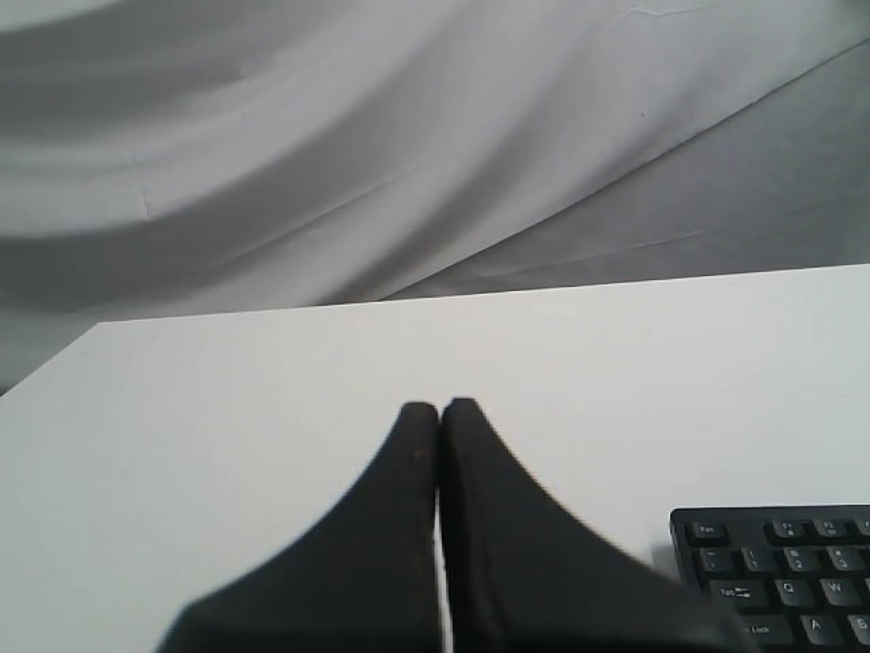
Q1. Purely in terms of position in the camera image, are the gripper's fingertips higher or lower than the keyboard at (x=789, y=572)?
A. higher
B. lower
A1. A

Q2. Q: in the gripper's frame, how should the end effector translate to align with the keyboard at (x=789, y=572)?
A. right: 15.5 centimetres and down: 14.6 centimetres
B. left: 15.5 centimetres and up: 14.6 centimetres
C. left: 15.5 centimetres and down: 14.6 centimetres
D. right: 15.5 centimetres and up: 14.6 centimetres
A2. A

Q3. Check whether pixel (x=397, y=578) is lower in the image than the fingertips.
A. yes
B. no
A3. A

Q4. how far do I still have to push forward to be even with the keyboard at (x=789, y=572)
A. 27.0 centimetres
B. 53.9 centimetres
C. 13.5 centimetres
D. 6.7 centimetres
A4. C

